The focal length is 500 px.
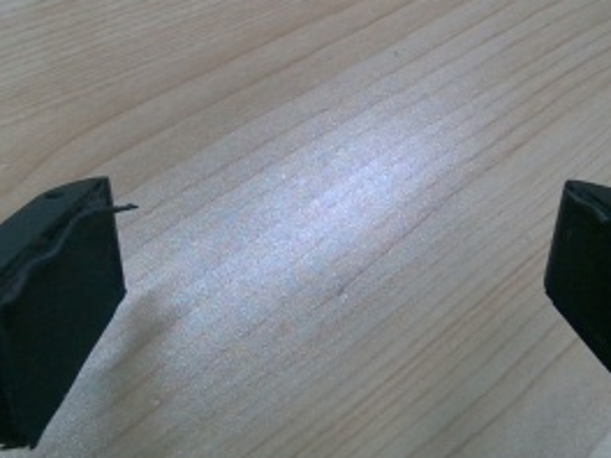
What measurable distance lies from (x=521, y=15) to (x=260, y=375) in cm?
15.8

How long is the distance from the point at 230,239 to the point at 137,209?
2.5 cm

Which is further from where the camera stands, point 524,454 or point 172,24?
point 172,24

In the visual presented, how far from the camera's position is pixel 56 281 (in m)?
0.076

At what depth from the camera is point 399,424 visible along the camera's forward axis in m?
0.116

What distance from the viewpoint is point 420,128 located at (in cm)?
15.2

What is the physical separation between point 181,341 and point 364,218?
5.7cm

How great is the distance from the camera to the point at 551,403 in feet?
0.403

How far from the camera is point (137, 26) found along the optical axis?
0.506ft

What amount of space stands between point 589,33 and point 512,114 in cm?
5.6

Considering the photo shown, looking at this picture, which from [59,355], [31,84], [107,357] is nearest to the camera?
[59,355]

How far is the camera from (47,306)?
7.4cm

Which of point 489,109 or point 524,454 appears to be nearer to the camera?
point 524,454

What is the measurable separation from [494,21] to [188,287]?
0.142m

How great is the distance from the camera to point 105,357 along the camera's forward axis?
0.372 ft

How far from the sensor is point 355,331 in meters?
0.124

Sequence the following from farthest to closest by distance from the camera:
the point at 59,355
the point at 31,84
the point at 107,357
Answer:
the point at 31,84 → the point at 107,357 → the point at 59,355

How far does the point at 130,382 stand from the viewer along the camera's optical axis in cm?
11.2

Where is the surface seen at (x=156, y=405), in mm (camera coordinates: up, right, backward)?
(-39, -33, -111)

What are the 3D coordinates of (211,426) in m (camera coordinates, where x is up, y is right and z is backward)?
(-0.043, -0.020, -0.111)

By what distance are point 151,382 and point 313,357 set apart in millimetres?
37

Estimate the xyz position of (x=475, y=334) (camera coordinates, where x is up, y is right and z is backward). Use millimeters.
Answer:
(-26, 43, -127)
